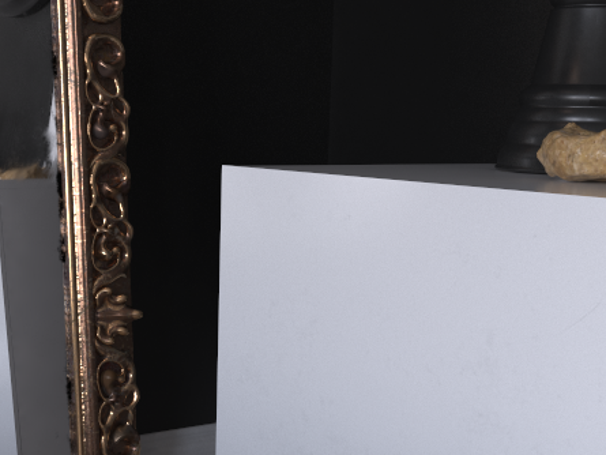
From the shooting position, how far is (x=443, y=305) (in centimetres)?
143

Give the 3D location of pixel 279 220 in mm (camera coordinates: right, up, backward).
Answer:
(-32, 10, -1669)

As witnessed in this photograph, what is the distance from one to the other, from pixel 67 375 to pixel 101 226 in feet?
0.86

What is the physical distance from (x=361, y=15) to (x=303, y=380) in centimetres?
108

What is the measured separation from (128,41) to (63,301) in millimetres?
525

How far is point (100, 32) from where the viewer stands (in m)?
2.09

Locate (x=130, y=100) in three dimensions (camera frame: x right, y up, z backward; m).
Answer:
(-0.32, 0.24, -2.28)

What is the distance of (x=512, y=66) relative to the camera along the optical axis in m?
2.20

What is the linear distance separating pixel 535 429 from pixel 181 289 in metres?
1.18

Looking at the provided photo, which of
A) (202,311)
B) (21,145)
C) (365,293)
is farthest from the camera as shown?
(202,311)

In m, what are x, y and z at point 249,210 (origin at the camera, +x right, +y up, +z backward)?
(-0.08, 0.02, -1.72)

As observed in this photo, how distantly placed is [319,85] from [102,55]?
1.98ft

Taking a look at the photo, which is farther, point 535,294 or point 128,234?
point 128,234

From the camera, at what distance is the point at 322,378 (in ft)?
5.28

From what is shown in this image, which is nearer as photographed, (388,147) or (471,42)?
(471,42)

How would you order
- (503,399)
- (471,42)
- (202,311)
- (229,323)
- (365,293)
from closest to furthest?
(503,399)
(365,293)
(229,323)
(471,42)
(202,311)

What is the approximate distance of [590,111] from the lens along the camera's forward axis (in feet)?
5.76

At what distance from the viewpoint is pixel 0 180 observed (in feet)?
6.47

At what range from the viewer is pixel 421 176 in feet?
5.33

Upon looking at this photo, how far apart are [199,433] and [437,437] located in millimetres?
1077

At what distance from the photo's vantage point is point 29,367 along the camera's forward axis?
2.00m

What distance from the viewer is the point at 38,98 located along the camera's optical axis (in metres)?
2.02

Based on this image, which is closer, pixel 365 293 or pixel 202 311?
pixel 365 293
